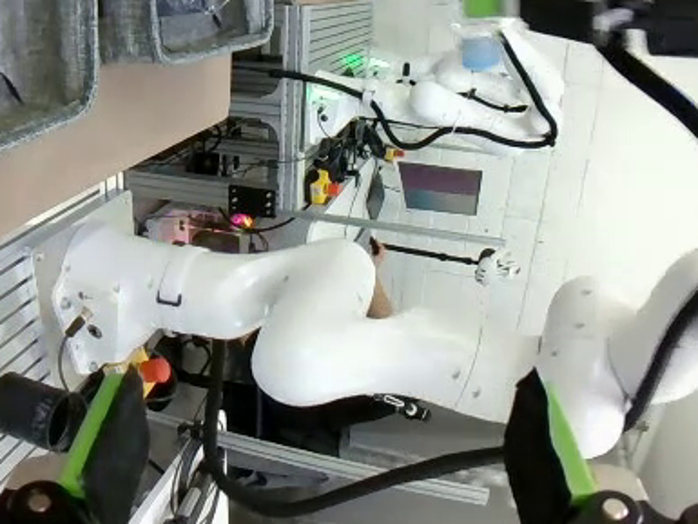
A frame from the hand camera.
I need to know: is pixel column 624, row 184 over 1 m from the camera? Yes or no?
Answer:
Yes.
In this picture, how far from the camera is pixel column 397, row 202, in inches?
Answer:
119.7 in.
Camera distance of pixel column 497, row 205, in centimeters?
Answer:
345.6 cm.
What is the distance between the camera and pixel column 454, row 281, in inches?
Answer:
143.8 in.
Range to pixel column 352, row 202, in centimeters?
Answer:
241.0 cm.
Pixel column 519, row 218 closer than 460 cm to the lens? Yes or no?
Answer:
Yes.
